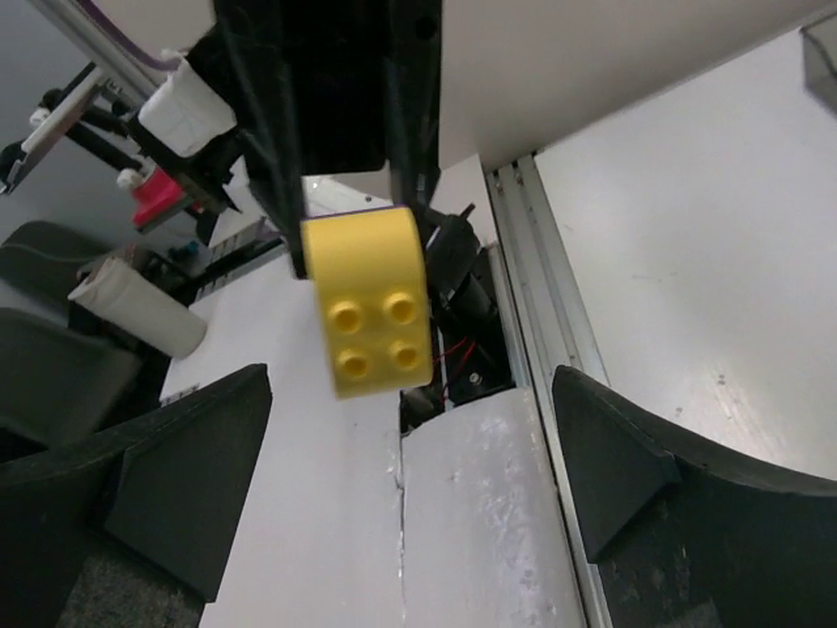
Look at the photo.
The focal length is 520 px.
**Question:** Depth estimate for the yellow brick located at 369,305, please. I need it in inches.
**Answer:** Looks like 5.8 in.

**Question:** need to line the fingers up with the yellow brick located at 369,305, which way, left or right?
**Answer:** Looks like left.

